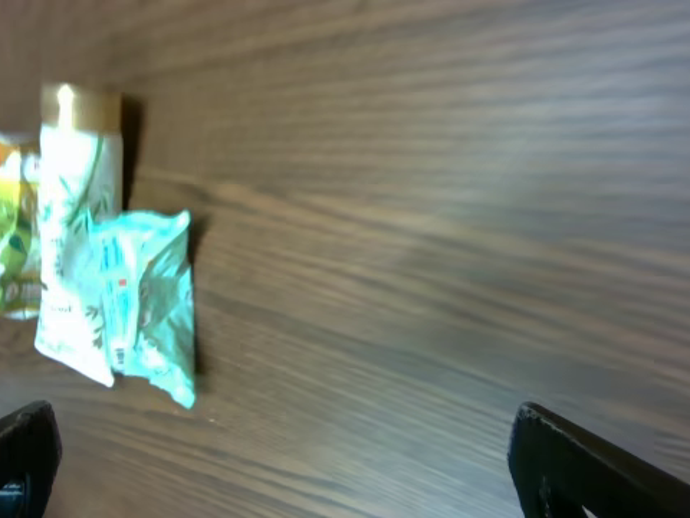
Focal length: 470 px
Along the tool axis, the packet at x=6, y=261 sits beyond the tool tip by 23 cm.
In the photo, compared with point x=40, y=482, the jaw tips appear higher.
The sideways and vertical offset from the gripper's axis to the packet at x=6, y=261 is 20 cm left and 7 cm down.
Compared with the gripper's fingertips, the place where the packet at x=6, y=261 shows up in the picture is higher.
